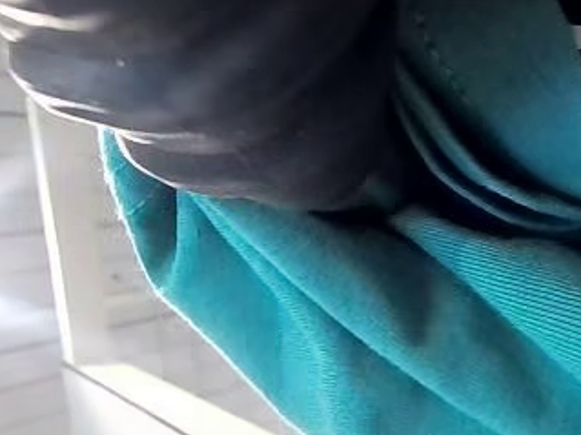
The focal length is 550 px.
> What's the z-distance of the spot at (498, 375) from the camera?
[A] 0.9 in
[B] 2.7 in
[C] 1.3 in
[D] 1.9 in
[B]
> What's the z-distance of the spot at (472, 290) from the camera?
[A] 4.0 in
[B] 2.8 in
[B]
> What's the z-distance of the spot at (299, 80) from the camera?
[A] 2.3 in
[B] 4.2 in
[A]
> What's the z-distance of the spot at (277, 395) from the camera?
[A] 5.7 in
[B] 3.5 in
[B]
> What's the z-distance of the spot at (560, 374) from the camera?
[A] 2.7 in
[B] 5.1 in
[A]
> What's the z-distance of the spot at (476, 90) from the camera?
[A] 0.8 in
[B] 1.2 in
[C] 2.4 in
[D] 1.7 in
[C]
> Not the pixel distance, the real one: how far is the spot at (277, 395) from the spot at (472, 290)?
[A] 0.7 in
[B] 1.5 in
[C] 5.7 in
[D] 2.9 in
[B]
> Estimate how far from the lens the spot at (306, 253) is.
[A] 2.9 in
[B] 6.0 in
[A]
